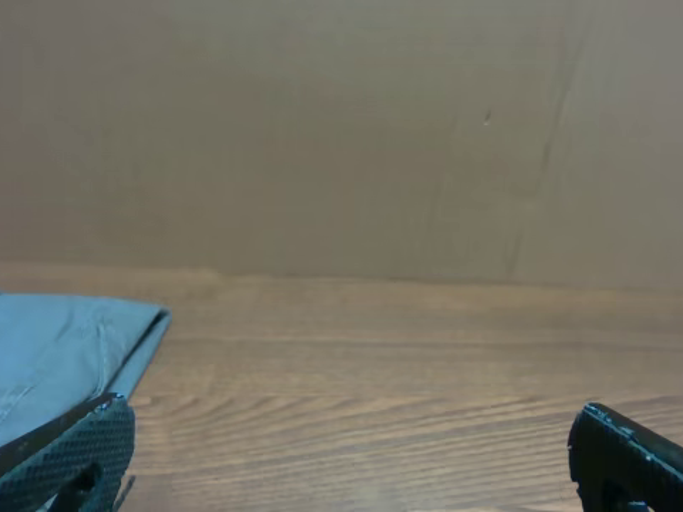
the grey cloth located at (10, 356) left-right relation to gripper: left
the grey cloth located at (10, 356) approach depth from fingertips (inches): 8.7
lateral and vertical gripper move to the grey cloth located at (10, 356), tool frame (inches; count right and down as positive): -10.8, 6.3
